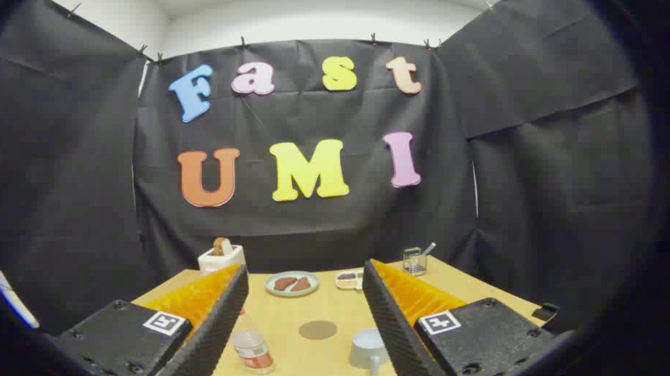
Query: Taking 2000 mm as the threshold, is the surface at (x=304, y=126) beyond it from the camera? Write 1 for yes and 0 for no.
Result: 0
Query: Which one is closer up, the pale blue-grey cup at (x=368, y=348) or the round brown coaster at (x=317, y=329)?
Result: Should be the pale blue-grey cup.
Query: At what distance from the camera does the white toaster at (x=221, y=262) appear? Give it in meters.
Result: Maybe 0.681 m.
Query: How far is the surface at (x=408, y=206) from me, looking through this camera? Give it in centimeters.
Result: Close to 113.2 cm.
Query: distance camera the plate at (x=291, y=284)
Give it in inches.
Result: Around 30.7 in.
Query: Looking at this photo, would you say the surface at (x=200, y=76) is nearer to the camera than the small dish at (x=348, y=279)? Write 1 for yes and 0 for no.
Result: 0
